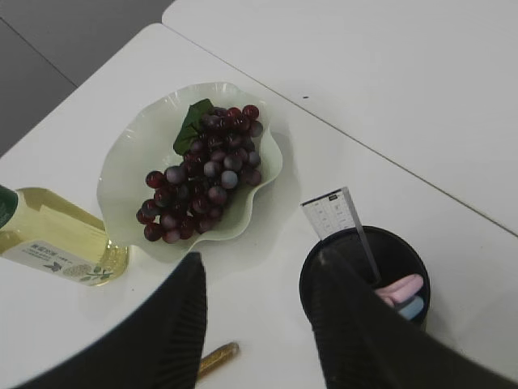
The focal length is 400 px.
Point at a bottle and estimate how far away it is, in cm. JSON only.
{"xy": [57, 238], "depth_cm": 37.4}
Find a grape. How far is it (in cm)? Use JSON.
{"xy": [203, 173], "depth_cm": 41.2}
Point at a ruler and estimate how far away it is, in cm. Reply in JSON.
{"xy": [336, 212], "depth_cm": 25.7}
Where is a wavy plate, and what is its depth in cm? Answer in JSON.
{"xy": [130, 155], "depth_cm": 48.5}
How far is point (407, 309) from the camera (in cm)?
24.2
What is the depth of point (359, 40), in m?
0.501
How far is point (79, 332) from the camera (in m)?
0.441
